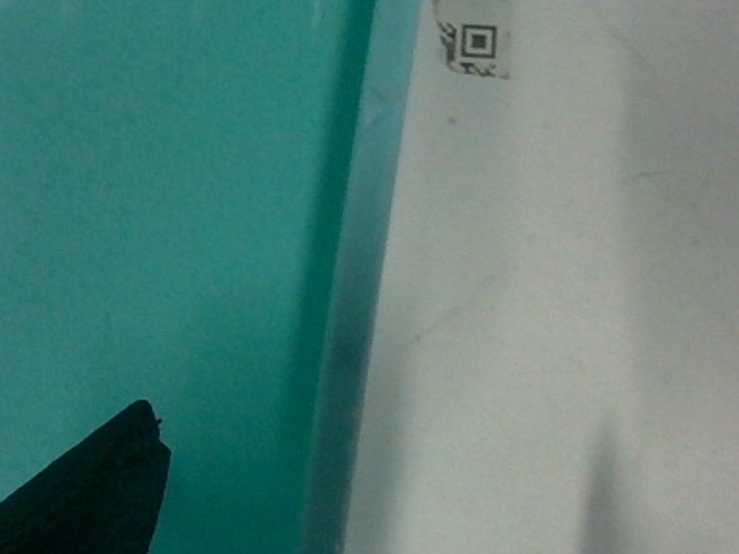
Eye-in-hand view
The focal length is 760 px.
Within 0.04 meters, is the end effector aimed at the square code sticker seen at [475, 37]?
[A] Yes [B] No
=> [A] Yes
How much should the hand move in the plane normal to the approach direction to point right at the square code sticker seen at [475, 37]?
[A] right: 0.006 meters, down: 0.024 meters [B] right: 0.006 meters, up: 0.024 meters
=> [B] right: 0.006 meters, up: 0.024 meters
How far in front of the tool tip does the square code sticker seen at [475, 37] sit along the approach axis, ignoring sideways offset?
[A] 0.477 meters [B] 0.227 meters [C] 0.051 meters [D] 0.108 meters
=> [D] 0.108 meters
